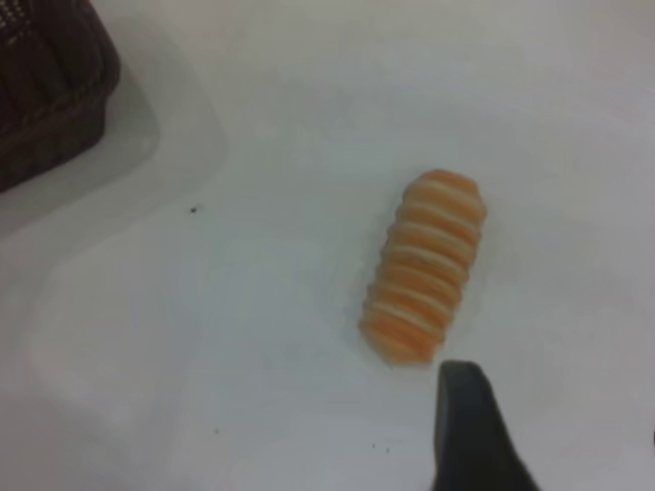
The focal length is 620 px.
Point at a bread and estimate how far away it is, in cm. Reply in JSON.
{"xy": [425, 268], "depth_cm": 41.9}
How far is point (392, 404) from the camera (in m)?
0.426
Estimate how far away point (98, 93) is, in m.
0.469
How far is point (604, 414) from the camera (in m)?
0.414
